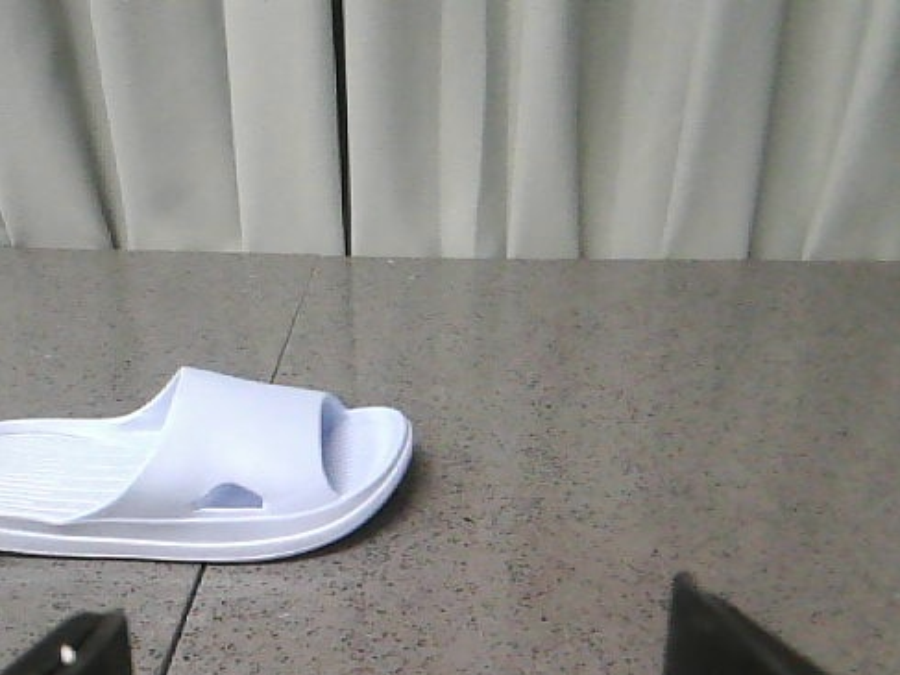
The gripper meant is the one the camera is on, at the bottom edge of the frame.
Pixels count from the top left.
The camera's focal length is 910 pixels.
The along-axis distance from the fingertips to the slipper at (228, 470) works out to 0.287 m.
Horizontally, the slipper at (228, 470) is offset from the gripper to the left.
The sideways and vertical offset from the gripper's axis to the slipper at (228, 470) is 0.074 m to the left and 0.097 m down.
